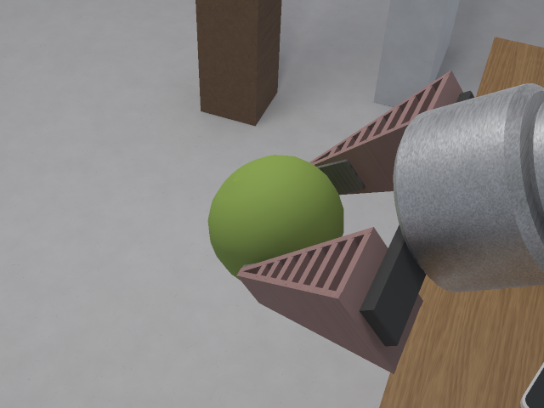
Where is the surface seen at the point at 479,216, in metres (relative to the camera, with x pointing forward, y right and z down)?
(0.233, 0.067, 0.004)

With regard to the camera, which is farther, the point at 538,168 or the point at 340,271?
the point at 340,271

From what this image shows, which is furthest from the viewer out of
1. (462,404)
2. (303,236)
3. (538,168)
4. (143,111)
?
(143,111)

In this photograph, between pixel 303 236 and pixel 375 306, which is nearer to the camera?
pixel 375 306

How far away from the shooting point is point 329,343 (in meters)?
1.525

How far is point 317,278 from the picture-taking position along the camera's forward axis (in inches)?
10.07

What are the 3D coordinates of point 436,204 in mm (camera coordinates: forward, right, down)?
(242, 55, 0)

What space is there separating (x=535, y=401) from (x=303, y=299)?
0.364m

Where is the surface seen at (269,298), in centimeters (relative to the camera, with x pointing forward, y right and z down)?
(29.7, -0.1, 3.9)

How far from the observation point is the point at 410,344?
1.949ft

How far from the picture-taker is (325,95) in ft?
7.024

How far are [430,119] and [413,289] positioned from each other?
0.200 ft

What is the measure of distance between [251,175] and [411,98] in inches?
3.16

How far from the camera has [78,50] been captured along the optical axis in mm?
2265

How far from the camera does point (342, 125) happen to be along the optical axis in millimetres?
2044

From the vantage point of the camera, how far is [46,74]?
2170 millimetres

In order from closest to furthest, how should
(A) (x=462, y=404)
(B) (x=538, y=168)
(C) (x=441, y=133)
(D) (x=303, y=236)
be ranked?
(B) (x=538, y=168), (C) (x=441, y=133), (D) (x=303, y=236), (A) (x=462, y=404)

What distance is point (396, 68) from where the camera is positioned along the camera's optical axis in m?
2.017

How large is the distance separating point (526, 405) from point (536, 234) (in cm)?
36.9

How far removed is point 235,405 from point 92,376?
29.5cm

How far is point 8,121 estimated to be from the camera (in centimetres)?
200.9

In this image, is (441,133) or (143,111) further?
(143,111)

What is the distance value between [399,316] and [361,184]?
4.03 inches
